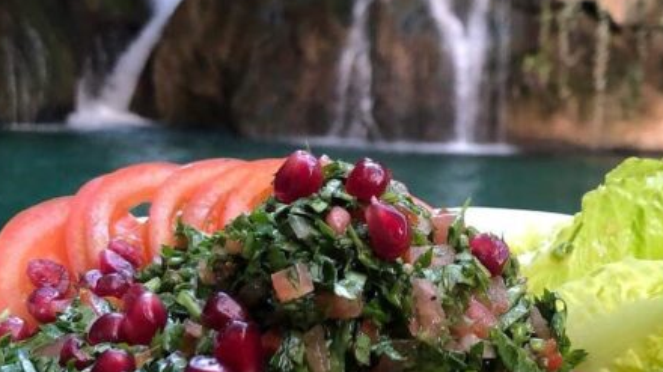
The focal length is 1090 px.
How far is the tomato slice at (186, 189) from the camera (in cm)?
32.1
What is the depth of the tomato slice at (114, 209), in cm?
32.2
